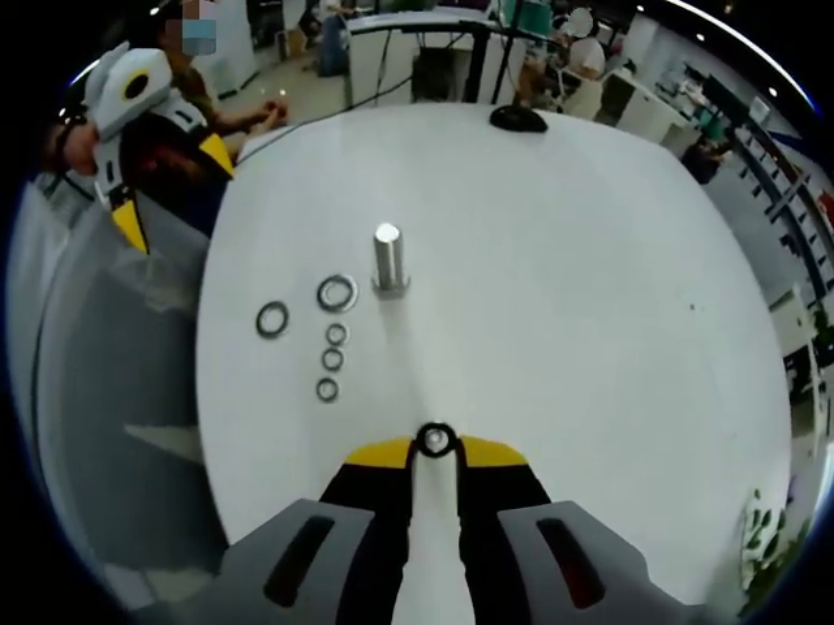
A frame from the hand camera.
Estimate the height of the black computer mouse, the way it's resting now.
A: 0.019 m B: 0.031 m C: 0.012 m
B
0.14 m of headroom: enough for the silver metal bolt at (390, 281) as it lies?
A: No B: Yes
B
